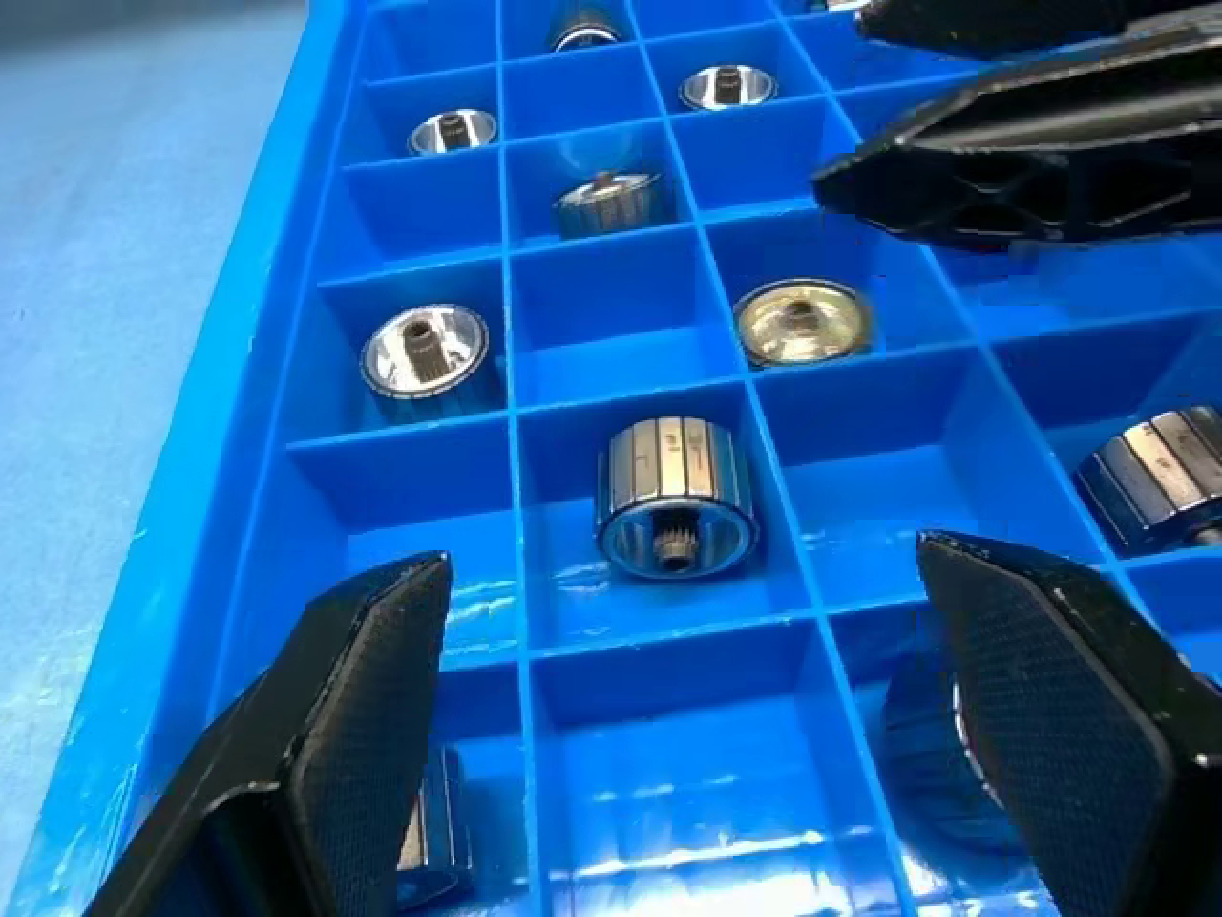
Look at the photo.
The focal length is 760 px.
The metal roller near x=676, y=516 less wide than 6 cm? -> Yes.
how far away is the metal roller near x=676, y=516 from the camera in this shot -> It's 15.0 cm away.
